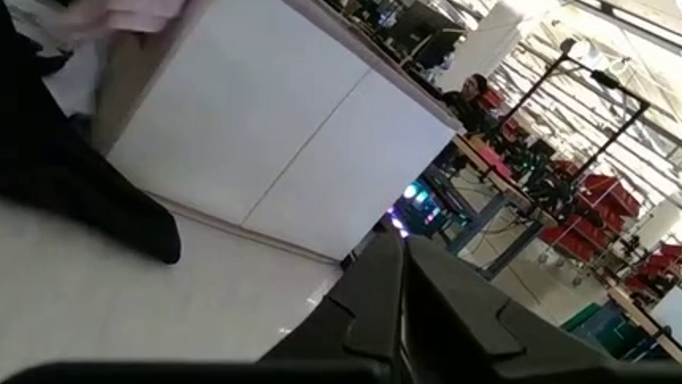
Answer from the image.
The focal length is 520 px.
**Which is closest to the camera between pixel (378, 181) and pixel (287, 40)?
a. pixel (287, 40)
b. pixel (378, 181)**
a.

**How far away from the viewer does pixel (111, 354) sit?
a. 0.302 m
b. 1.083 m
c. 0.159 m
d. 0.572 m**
a.

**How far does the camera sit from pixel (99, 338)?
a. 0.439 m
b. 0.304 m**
b.

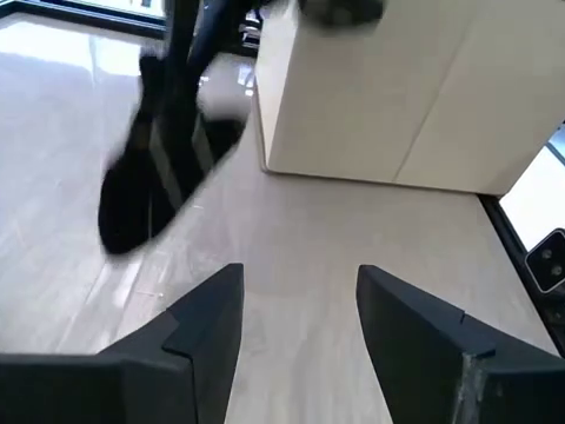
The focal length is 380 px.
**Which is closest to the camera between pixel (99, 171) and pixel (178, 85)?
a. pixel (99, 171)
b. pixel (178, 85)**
b.

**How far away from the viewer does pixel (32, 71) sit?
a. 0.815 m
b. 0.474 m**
b.

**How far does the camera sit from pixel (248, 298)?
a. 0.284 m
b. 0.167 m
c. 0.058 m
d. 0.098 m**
a.

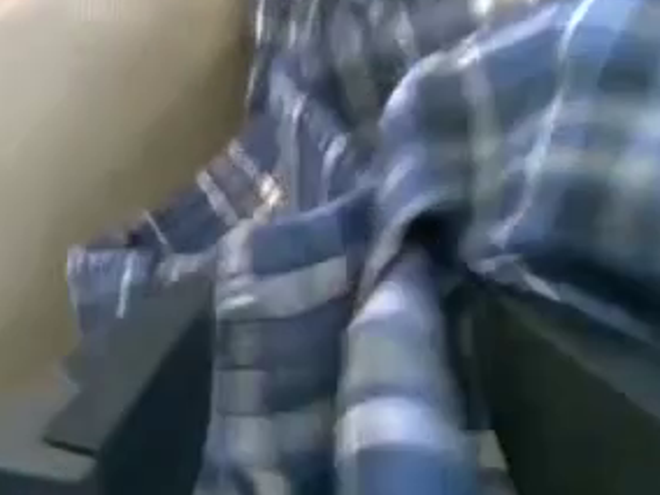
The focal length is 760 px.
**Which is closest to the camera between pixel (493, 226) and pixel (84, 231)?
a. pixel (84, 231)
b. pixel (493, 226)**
b.

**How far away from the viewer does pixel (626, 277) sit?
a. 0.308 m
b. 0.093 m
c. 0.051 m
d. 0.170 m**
b.

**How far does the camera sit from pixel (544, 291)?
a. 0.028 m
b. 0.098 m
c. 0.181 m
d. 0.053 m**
b.

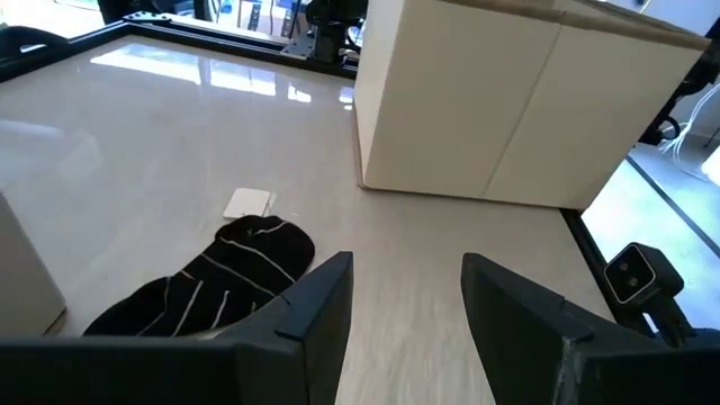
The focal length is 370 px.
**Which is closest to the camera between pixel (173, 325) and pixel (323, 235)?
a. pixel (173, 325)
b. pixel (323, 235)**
a.

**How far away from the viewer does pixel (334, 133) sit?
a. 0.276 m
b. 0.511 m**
b.

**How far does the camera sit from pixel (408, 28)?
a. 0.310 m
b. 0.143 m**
a.

